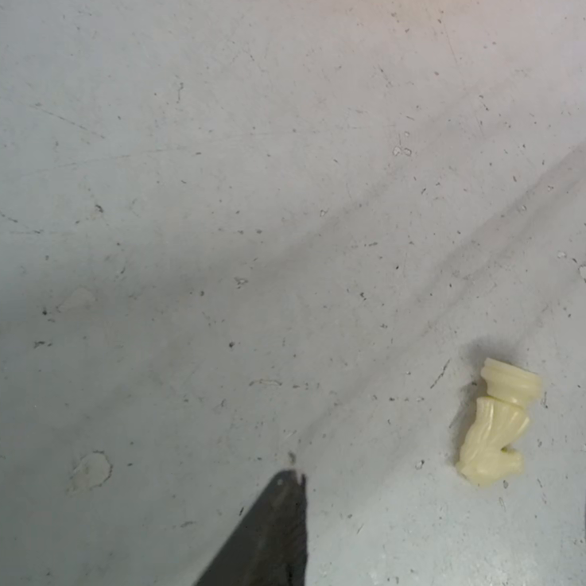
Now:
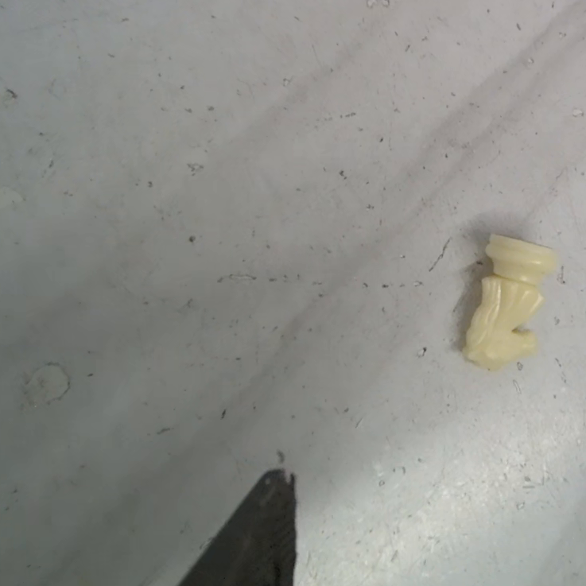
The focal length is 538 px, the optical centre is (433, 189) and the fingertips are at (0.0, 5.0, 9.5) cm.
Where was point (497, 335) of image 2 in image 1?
[487, 453]
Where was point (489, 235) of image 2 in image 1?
[484, 359]
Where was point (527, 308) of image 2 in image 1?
[515, 429]
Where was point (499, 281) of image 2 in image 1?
[492, 402]
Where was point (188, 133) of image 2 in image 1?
[238, 251]
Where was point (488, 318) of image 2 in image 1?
[480, 436]
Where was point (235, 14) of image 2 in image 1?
[287, 154]
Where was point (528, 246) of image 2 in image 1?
[517, 371]
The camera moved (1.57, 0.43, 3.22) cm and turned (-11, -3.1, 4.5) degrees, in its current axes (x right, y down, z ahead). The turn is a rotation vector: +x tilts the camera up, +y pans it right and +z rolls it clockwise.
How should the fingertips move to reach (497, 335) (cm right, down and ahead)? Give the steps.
Match in image 1: (487, 453)
Lens distortion: small
Without the rotation = (487, 453) rotated by (11, 3.1, -4.5) degrees = (527, 330)
Shift in x = 527 - 497 = 30 px
Pixels from centre = 527 - 433 = 94 px
Depth = (focal length × move right - pixels from centre × move ahead) / shift = (538 × 1.57 - 94 × 3.22) / 30 = (844.66 - 302.68) / 30 = 541.98 / 30 = 18.1 cm
Right of the camera ≈ 2.1 cm
Down from the camera ≈ 4.6 cm
Offset = (right, down, depth) - fingertips = (2.1, 4.6, 18.1) - (0.0, 5.0, 9.5) = (2.1, -0.4, 8.6) cm
Would closing now pinch that exact spot? no
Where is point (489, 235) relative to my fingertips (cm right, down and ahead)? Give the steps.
Match in image 1: (484, 359)
Lens distortion: small
Without the rotation = (484, 359) rotated by (11, 3.1, -4.5) degrees = (520, 246)
Shift in x = 520 - 489 = 31 px
Pixels from centre = 520 - 433 = 87 px
Depth = (focal length × move right - pixels from centre × move ahead) / shift = (538 × 1.57 - 87 × 3.22) / 31 = (844.66 - 280.14) / 31 = 564.52 / 31 = 18.2 cm
Right of the camera = (x - centre x) × depth / focal length = (489 - 433) × 18.2 / 538 = 1.9 cm
Down from the camera = (y - centre y) × depth / focal length = (235 - 189) × 18.2 / 538 = 1.6 cm
Offset = (right, down, depth) - fingertips = (1.9, 1.6, 18.2) - (0.0, 5.0, 9.5) = (1.9, -3.4, 8.7) cm
Would closing now pinch that exact spot? no
